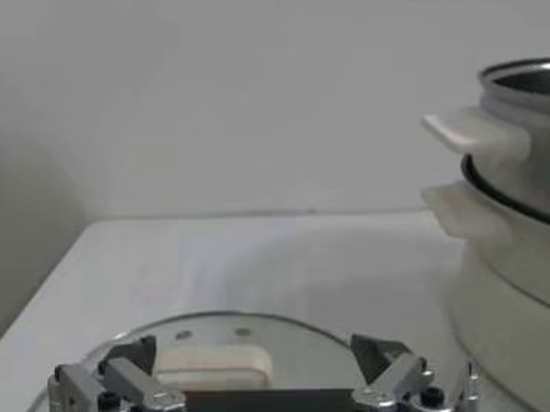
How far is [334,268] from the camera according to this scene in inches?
21.86

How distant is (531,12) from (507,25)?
2.9 cm

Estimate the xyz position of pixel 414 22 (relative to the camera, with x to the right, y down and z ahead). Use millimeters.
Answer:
(165, -219, 612)

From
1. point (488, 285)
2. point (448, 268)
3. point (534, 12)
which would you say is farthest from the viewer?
point (534, 12)

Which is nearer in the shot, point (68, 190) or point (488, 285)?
point (488, 285)

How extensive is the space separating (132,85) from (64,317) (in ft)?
1.020

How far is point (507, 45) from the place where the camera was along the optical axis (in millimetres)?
628

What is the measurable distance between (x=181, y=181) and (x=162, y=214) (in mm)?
58

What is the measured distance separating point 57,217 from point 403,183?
1.624ft

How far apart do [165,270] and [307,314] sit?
18.1 centimetres

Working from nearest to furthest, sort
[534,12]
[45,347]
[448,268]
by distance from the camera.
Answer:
[45,347] < [448,268] < [534,12]

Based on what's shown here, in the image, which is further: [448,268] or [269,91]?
[269,91]

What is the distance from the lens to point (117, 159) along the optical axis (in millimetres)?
658

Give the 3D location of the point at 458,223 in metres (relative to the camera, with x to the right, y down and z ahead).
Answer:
(0.130, 0.013, 0.359)

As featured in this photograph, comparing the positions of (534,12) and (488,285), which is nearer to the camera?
(488,285)

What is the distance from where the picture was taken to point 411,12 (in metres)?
0.607

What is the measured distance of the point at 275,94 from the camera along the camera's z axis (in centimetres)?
63.6

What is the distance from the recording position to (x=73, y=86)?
0.619 metres

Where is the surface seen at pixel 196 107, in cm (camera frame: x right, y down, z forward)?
(-10.4, -12.8, 63.8)

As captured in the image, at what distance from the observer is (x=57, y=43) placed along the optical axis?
59.9 centimetres

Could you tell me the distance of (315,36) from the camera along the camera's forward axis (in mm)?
611

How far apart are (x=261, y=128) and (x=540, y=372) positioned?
428 mm

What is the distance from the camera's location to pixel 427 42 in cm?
62.1
